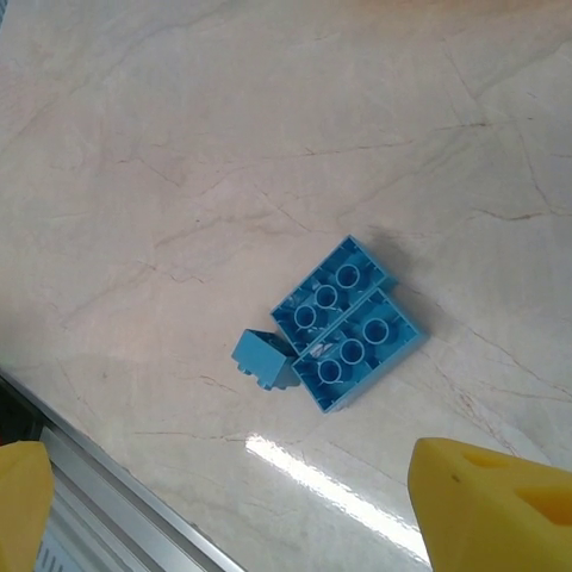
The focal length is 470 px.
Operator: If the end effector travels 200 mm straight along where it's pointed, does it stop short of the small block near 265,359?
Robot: No.
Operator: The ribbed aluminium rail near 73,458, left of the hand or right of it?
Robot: Left.
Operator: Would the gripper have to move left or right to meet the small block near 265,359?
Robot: Right.
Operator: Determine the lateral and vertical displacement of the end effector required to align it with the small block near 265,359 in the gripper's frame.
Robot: 22 mm to the right, then 76 mm down.
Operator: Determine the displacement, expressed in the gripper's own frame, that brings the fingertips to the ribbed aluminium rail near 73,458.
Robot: 126 mm to the left, then 229 mm down, then 219 mm forward.
